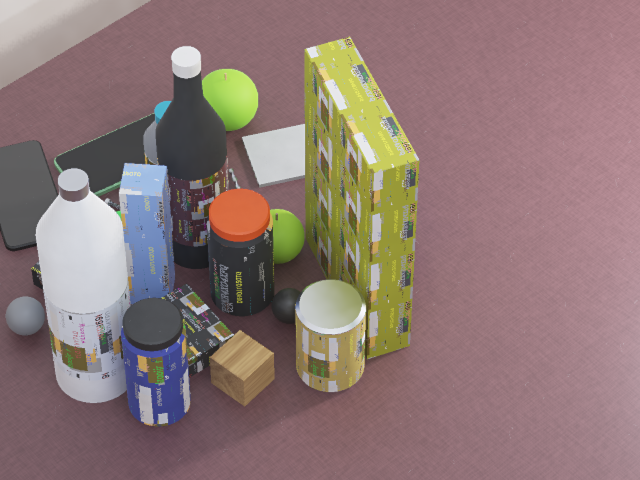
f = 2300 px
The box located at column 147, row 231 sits 246 cm from the camera.
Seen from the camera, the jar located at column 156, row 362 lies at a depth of 235 cm.
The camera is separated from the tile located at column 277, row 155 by 269 cm.
